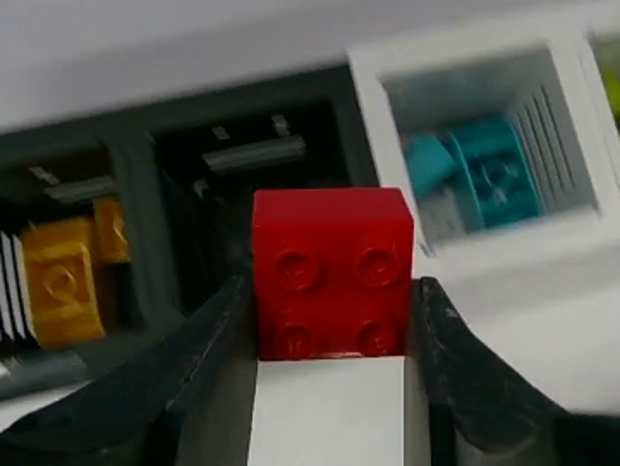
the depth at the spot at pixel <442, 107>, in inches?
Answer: 13.1 in.
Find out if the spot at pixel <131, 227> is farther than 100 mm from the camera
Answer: Yes.
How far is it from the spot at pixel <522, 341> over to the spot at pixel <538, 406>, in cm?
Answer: 32.5 cm.
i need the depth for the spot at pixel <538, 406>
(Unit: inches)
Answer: 3.1 in.
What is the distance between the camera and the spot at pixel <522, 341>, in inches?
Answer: 15.2 in.
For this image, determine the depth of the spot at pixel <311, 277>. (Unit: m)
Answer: 0.127 m.
